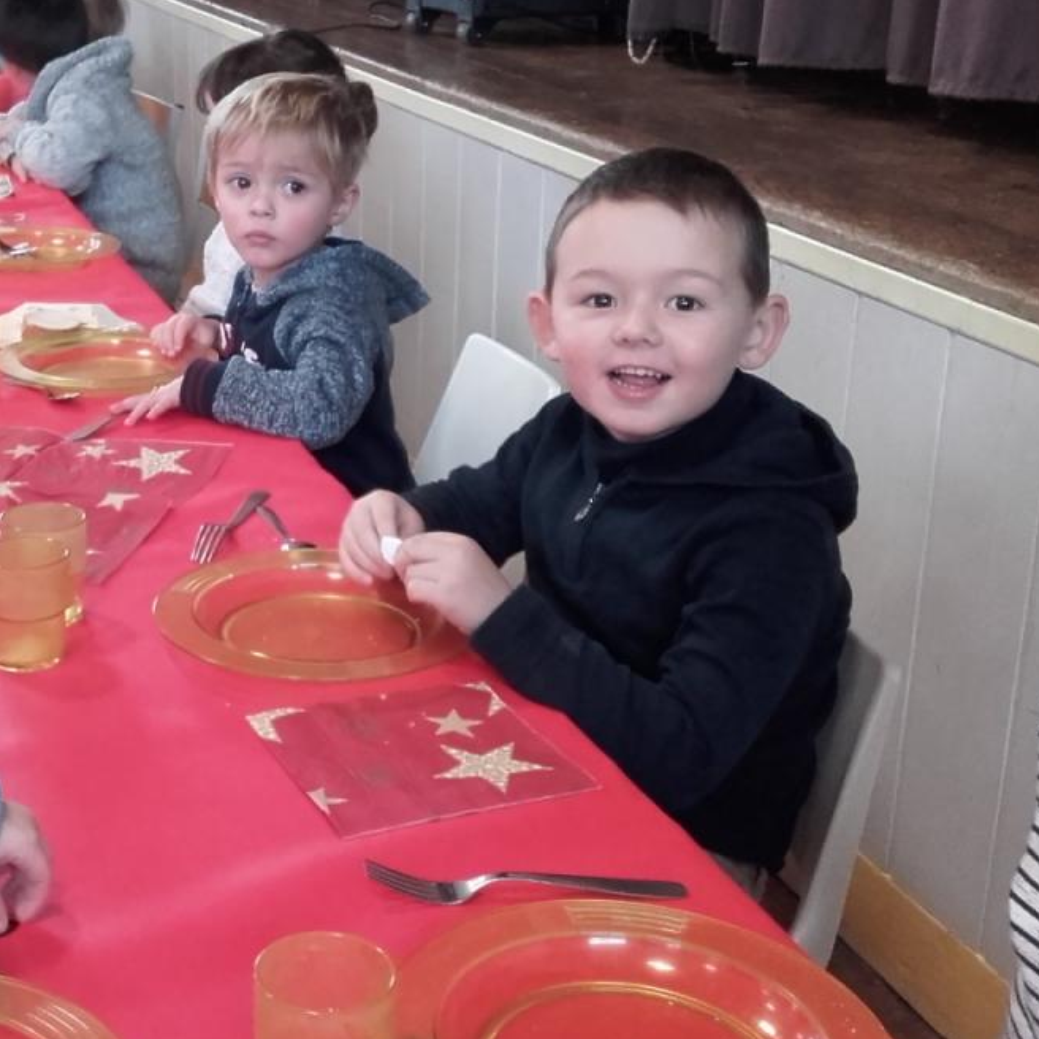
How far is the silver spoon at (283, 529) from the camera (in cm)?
152.8
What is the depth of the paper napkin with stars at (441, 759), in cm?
114.0
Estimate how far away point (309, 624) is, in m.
1.361
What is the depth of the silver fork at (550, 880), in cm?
98.5
